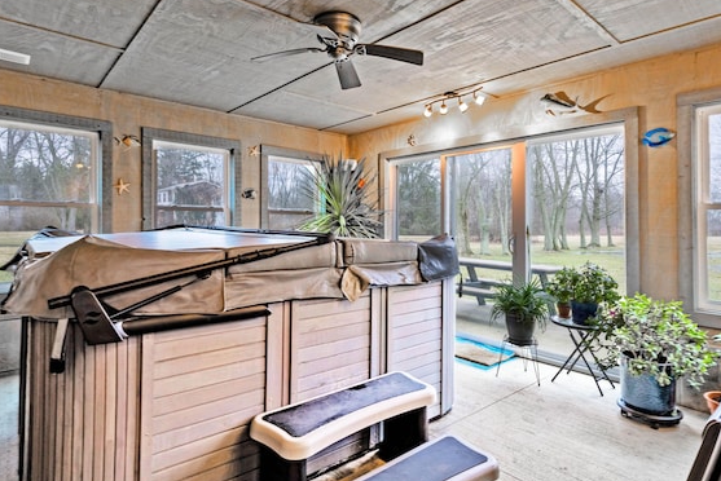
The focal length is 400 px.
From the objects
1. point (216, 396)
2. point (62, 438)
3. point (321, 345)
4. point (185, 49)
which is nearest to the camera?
point (62, 438)

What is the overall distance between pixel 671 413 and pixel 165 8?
4238 mm

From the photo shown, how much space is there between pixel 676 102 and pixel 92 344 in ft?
13.2

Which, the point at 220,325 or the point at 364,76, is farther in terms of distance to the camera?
the point at 364,76

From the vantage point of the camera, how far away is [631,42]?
2.87m

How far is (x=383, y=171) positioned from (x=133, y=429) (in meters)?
4.51

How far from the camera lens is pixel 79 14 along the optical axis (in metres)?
2.58

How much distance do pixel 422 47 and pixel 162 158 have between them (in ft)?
10.5

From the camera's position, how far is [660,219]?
3.13 meters

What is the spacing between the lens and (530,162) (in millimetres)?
4097

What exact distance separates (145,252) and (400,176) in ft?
14.3

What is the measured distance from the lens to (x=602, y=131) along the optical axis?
3.56 meters

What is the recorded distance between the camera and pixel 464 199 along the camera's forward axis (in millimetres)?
4839

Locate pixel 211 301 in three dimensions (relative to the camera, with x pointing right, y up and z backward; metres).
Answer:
(-0.63, -0.26, -1.70)

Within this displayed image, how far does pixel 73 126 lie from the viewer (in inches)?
156

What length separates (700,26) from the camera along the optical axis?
260 cm

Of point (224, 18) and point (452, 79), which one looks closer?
point (224, 18)

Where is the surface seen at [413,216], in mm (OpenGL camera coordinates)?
(732, 329, -5431)

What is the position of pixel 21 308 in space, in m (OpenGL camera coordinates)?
(-1.22, -0.24, -1.47)

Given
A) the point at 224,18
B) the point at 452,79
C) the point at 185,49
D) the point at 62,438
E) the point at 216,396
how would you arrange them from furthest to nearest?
the point at 452,79 → the point at 185,49 → the point at 224,18 → the point at 216,396 → the point at 62,438

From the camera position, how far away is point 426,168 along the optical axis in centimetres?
519

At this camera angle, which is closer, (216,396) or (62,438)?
(62,438)

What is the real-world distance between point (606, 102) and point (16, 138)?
540 centimetres
